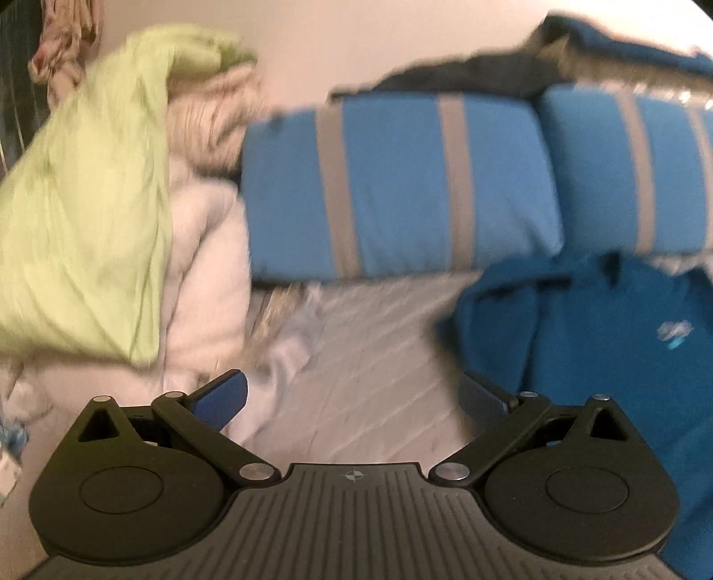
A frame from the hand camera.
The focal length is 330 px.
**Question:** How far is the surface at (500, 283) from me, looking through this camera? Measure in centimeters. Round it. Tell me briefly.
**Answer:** The surface at (500, 283) is at a depth of 42 cm.

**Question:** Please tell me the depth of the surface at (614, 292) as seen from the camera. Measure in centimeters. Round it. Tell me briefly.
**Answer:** The surface at (614, 292) appears at a camera distance of 39 cm.

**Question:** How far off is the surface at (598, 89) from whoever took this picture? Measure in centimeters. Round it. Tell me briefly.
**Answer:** Seen from the camera, the surface at (598, 89) lies at a depth of 39 cm.

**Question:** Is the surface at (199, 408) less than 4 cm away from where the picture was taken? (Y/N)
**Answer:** N

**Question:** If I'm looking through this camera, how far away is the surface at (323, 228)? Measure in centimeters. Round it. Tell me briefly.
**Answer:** Measured from the camera, the surface at (323, 228) is 53 cm away.

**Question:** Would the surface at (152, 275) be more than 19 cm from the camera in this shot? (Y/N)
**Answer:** Y

